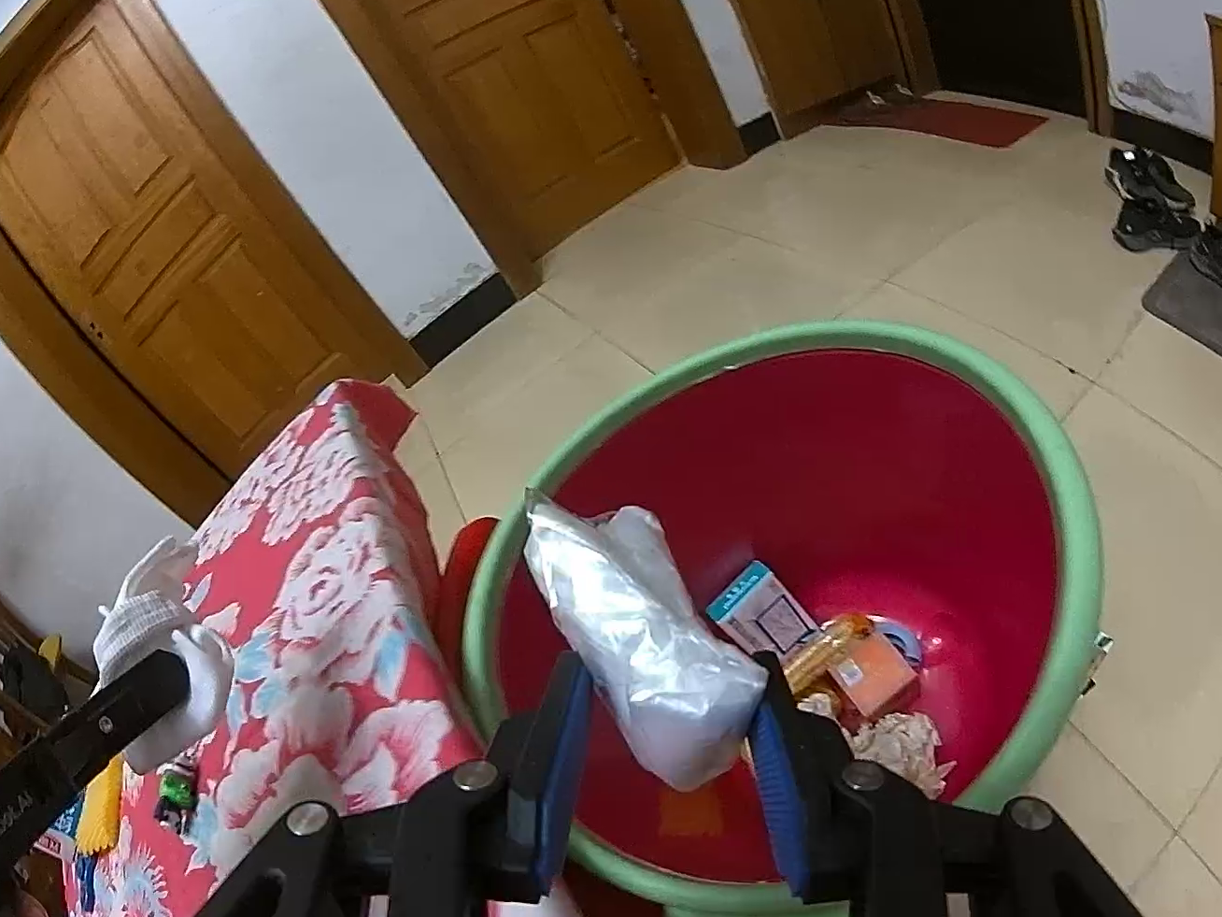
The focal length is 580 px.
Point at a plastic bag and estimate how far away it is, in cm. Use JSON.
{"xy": [684, 694], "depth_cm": 10.4}
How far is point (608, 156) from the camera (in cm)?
178.8
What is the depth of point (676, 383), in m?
0.280
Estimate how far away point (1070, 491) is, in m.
0.141
